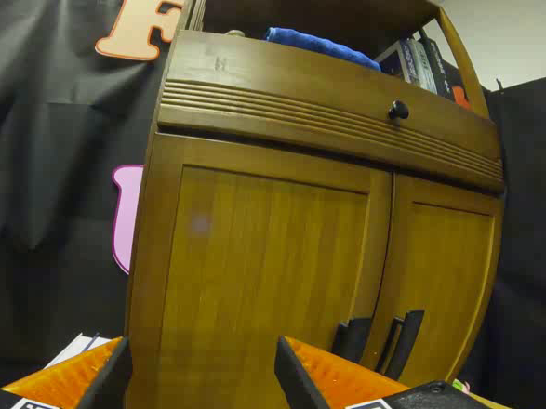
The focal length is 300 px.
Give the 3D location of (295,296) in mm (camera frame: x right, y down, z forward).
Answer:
(26, 105, 290)

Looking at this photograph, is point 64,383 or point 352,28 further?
point 352,28

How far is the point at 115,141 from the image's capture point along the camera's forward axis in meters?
0.578

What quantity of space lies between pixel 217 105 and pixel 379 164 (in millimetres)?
196

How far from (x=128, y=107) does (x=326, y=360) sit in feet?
2.214

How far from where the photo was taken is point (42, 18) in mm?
420

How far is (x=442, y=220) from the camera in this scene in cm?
35.7

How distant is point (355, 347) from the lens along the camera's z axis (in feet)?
0.879

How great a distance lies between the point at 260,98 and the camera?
289 mm

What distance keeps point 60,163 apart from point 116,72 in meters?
0.282

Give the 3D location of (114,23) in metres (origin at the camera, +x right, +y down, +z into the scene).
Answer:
(-0.373, -0.545, 0.554)

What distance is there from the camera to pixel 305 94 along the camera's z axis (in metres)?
0.306

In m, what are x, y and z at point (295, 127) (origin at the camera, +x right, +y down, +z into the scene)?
(0.025, -0.088, 0.295)

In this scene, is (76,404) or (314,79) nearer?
(76,404)

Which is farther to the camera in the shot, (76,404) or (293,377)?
(293,377)

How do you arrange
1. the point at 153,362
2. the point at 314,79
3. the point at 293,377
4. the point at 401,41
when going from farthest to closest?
the point at 401,41 > the point at 314,79 > the point at 153,362 > the point at 293,377

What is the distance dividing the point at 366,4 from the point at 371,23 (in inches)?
2.77

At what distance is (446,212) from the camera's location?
1.181 ft

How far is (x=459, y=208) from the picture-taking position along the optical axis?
36.8 cm

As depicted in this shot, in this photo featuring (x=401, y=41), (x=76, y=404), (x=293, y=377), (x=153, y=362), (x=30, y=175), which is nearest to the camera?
(x=76, y=404)

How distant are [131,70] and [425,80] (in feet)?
2.204

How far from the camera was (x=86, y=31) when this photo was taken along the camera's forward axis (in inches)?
20.58

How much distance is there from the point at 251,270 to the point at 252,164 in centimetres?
11.6
